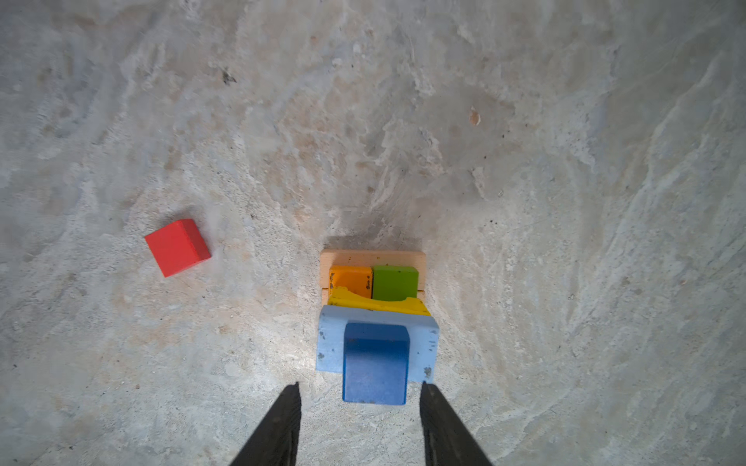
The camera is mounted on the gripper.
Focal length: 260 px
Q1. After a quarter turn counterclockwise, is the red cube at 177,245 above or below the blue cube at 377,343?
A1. Below.

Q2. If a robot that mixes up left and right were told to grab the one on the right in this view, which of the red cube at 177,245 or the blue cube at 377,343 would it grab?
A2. The red cube.

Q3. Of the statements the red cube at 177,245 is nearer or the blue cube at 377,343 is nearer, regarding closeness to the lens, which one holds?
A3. The blue cube is nearer.

